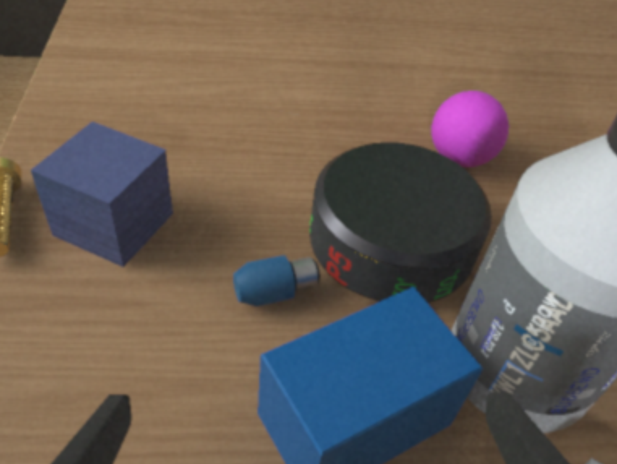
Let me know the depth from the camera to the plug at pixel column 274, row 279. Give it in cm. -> 26.2
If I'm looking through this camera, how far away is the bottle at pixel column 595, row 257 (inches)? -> 7.0
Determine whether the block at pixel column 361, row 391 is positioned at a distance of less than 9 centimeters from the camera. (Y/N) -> N.
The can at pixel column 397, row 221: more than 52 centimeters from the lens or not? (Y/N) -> N.
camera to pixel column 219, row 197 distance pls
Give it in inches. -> 12.7
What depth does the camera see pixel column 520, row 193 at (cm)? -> 20.0
